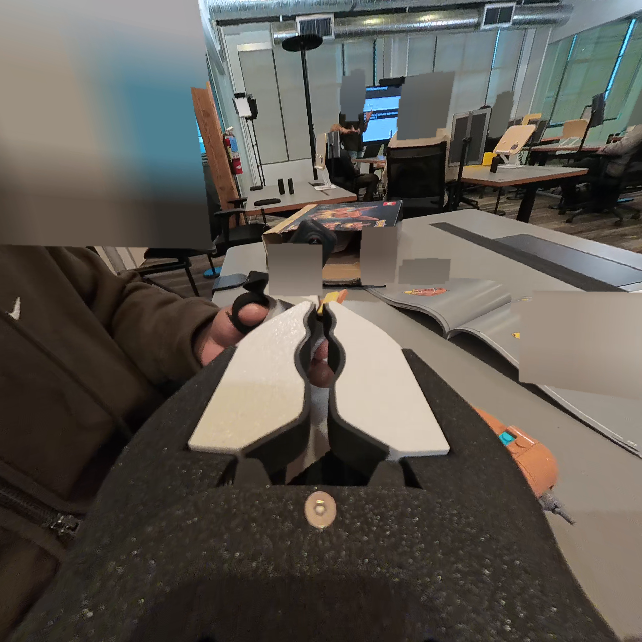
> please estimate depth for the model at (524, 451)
Roughly 16.5 centimetres.
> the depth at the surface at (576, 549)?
Roughly 16.3 centimetres.
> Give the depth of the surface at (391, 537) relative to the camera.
Roughly 4.7 centimetres.
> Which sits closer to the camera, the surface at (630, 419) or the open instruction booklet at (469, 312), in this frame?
The surface at (630, 419).
